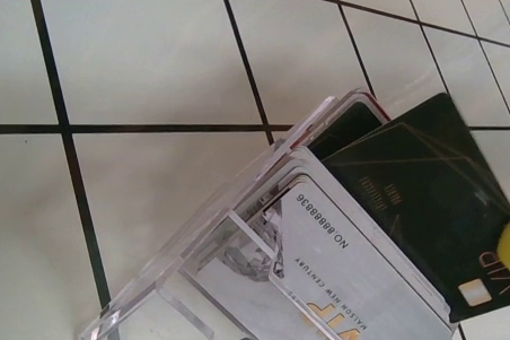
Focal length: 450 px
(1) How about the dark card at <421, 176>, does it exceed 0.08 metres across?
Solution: nope
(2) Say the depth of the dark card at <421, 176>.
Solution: From where the picture was taken, the dark card at <421, 176> is about 0.155 metres away.
